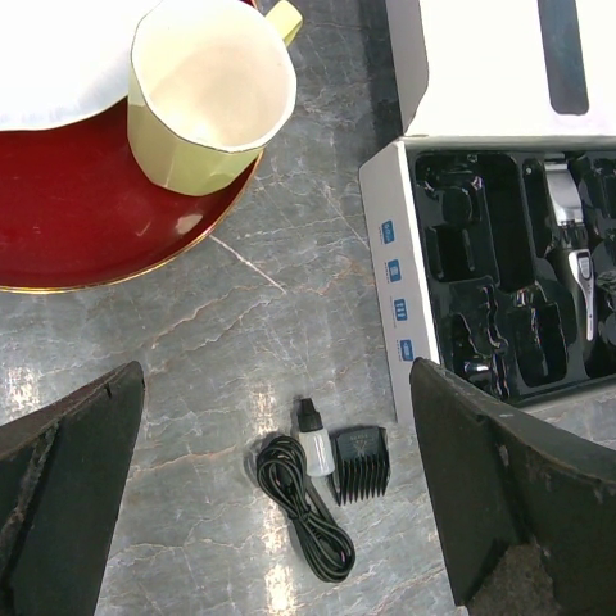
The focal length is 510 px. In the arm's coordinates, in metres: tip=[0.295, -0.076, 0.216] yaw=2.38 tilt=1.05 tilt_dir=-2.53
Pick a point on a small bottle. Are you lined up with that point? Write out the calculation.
Small bottle: pixel (313, 435)
Where the gripper would land if lowered straight down: (183, 377)
Offset right in the picture ≈ 0.090 m
Offset up in the picture ≈ -0.041 m
Picture right, in the arm's axes = (cos(yaw), sin(yaw)) = (cos(2.38), sin(2.38)) = (-0.724, 0.690)
Picture up, in the arm's axes = (-sin(yaw), cos(yaw)) = (-0.690, -0.724)
Move = offset right × picture right + offset up × picture up = 0.090 × (-0.724, 0.690) + (-0.041) × (-0.690, -0.724) = (-0.037, 0.092) m
Goal = tip + move = (0.295, -0.076) + (-0.037, 0.092) = (0.258, 0.016) m
Distance to move = √((-0.037)² + 0.092²) = 0.099 m
Lined up (within 0.02 m)? 0.099 ≥ 0.02, so no
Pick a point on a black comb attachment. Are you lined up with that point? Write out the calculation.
Black comb attachment: pixel (361, 452)
Where the gripper would land if lowered straight down: (183, 377)
Offset right in the picture ≈ 0.131 m
Offset up in the picture ≈ -0.056 m
Picture right, in the arm's axes = (cos(yaw), sin(yaw)) = (cos(2.38), sin(2.38)) = (-0.724, 0.690)
Picture up, in the arm's axes = (-sin(yaw), cos(yaw)) = (-0.690, -0.724)
Move = offset right × picture right + offset up × picture up = 0.131 × (-0.724, 0.690) + (-0.056) × (-0.690, -0.724) = (-0.056, 0.131) m
Goal = tip + move = (0.295, -0.076) + (-0.056, 0.131) = (0.239, 0.055) m
Distance to move = √((-0.056)² + 0.131²) = 0.142 m
Lined up (within 0.02 m)? 0.142 ≥ 0.02, so no
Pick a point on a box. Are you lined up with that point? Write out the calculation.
Box: pixel (472, 71)
Where the gripper would land if lowered straight down: (183, 377)
Offset right in the picture ≈ 0.199 m
Offset up in the picture ≈ 0.223 m
Picture right, in the arm's axes = (cos(yaw), sin(yaw)) = (cos(2.38), sin(2.38)) = (-0.724, 0.690)
Picture up, in the arm's axes = (-sin(yaw), cos(yaw)) = (-0.690, -0.724)
Move = offset right × picture right + offset up × picture up = 0.199 × (-0.724, 0.690) + 0.223 × (-0.690, -0.724) = (-0.298, -0.024) m
Goal = tip + move = (0.295, -0.076) + (-0.298, -0.024) = (-0.003, -0.100) m
Distance to move = √((-0.298)² + (-0.024)²) = 0.299 m
Lined up (within 0.02 m)? 0.299 ≥ 0.02, so no
